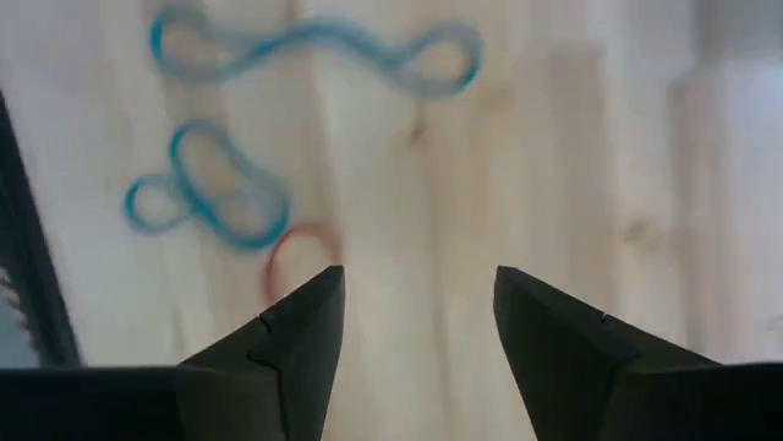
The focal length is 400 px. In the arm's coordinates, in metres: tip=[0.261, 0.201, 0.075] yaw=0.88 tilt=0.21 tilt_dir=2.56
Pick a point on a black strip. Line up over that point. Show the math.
Black strip: at (26, 259)
Spot straight below the gripper: (415, 232)
Error right in the picture ~ -0.191 m
Error up in the picture ~ -0.014 m
Picture right, in the arm's axes = (cos(yaw), sin(yaw)) = (cos(0.88), sin(0.88)) = (0.637, 0.771)
Picture up, in the arm's axes = (-sin(yaw), cos(yaw)) = (-0.771, 0.637)
Move = error right * picture right + error up * picture up = -0.191 * (0.637, 0.771) + (-0.014) * (-0.771, 0.637) = (-0.111, -0.156) m
New position = tip + move = (0.261, 0.201) + (-0.111, -0.156) = (0.150, 0.045) m
Distance to move = sqrt((-0.111)**2 + (-0.156)**2) = 0.191 m
Already lined up (within 0.02 m)? 0.191 >= 0.02, so no
